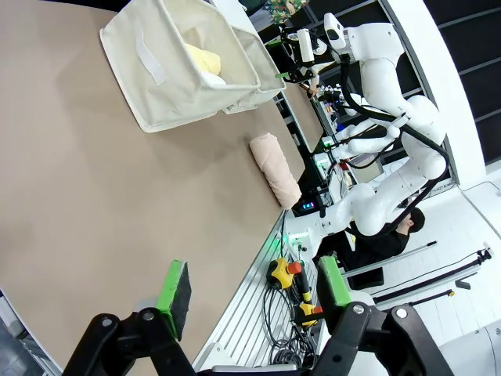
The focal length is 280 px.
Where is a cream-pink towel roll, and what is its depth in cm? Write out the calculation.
Position in the image: (267, 150)
Endpoints: (260, 136), (292, 206)
Apparent size = sqrt((292 - 260)**2 + (206 - 136)**2) = 77 px
Actual size ~ 21.2 cm
Depth = focal length * actual size / apparent size = 280 * 21.2 / 77 = 77.1 cm
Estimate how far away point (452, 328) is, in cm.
204.8
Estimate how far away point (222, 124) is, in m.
0.677
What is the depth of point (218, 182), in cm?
57.1
